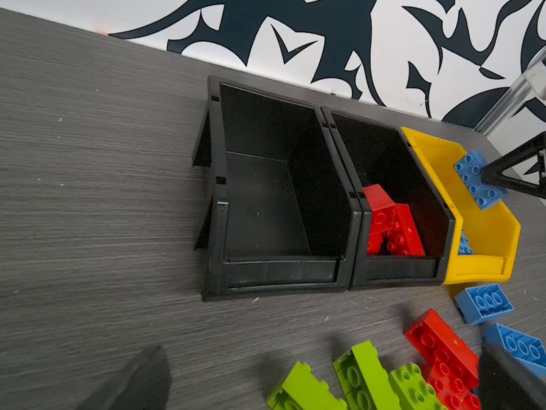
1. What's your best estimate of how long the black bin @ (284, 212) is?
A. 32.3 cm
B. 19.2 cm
B
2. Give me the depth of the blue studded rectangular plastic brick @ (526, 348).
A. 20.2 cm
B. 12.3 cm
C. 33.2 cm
C
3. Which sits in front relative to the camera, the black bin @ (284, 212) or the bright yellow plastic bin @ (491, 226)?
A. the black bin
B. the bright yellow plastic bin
A
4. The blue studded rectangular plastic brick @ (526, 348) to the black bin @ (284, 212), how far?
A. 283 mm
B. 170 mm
A
